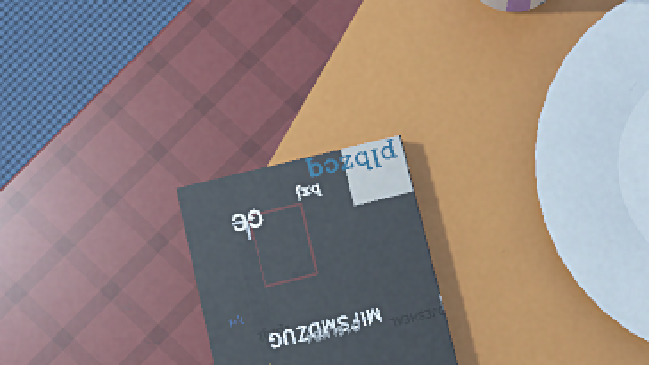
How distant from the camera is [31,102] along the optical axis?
6.637 feet

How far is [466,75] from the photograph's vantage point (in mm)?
1102

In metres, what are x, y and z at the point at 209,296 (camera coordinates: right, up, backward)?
(-0.072, -0.072, -1.063)

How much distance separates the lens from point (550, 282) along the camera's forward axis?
42.14 inches

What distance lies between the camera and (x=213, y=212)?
3.523ft

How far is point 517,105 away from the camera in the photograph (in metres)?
1.096

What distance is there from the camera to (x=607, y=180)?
1076 millimetres

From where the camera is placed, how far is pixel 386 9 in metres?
1.115

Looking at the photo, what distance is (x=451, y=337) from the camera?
1.066 metres

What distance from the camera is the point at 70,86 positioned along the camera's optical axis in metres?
2.025
